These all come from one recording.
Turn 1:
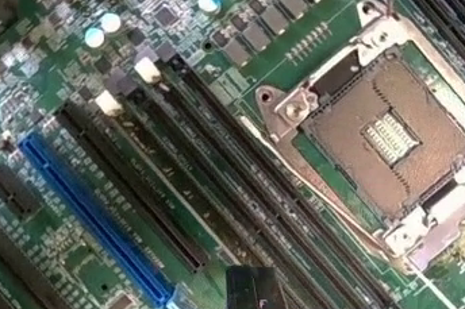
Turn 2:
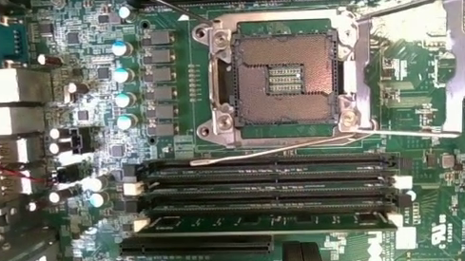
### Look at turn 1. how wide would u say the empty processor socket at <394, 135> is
0.057 metres.

